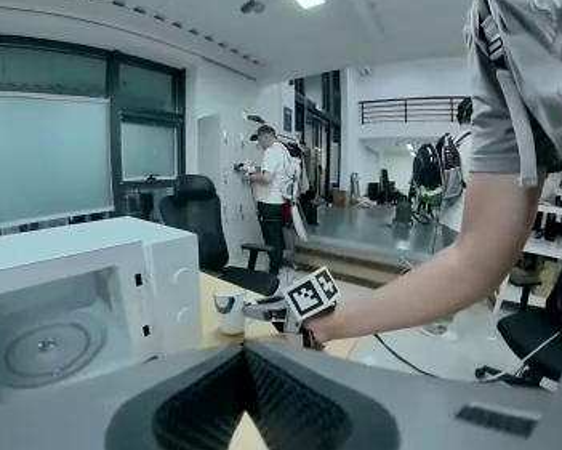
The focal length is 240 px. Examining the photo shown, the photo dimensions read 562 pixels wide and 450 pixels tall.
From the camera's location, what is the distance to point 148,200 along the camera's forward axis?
102.63 inches

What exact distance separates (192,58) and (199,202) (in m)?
2.23

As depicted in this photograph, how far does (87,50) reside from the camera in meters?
1.71

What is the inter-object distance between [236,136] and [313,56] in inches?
68.06

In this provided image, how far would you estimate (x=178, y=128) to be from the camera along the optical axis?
110.07 inches

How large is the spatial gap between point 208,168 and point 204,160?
133 mm

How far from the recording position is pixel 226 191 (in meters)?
2.71

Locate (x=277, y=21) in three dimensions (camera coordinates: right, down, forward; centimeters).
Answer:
(3.2, -227.6, 223.7)

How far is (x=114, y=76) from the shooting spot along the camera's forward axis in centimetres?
201.2

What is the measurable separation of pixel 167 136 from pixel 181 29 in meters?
1.31

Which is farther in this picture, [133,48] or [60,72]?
[133,48]

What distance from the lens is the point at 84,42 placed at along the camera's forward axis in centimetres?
165.0

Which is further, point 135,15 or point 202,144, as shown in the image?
point 202,144

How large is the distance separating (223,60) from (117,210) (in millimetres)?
2307

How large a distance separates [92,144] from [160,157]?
0.84m

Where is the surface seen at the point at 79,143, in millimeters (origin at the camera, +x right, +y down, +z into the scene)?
(-2022, -845, 1872)

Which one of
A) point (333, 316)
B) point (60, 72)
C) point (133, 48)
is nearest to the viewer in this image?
point (333, 316)

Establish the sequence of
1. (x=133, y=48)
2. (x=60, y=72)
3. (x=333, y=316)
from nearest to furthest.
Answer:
(x=333, y=316), (x=60, y=72), (x=133, y=48)

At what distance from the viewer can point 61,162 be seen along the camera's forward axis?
1.76 m

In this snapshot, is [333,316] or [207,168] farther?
[207,168]

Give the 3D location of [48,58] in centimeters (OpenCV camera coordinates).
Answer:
(-219.8, -166.1, 141.3)

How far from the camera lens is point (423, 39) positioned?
2319 mm

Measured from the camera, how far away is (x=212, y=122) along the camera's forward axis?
2662mm
